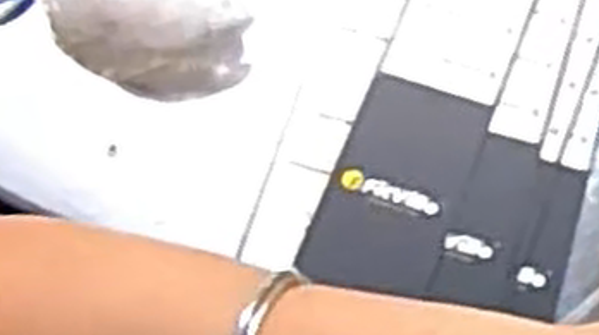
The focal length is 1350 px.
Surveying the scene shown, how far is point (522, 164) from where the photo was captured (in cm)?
53.5

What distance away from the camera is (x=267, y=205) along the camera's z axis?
0.540 m

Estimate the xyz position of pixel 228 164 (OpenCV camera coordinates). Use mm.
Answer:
(-29, -2, 551)

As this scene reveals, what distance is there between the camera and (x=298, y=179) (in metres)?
0.543

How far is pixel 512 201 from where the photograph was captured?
0.529 m

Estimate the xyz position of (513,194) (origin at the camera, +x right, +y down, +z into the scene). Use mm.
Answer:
(85, 11, 530)

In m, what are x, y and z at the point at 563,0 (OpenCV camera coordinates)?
(0.111, -0.070, 0.558)

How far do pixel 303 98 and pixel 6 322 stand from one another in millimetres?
178

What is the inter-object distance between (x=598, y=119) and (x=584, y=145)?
0.013 m

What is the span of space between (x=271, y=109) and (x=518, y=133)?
0.102 meters

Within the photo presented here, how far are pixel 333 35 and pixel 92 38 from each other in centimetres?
9.8

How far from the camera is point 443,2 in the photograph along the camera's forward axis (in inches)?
22.27

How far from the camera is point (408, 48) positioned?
55.8 cm

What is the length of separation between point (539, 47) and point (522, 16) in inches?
0.63

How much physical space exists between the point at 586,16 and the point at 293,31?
4.87 inches

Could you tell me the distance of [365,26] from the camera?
0.563 m

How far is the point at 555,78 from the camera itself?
21.54 inches

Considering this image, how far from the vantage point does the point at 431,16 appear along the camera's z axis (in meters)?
0.562
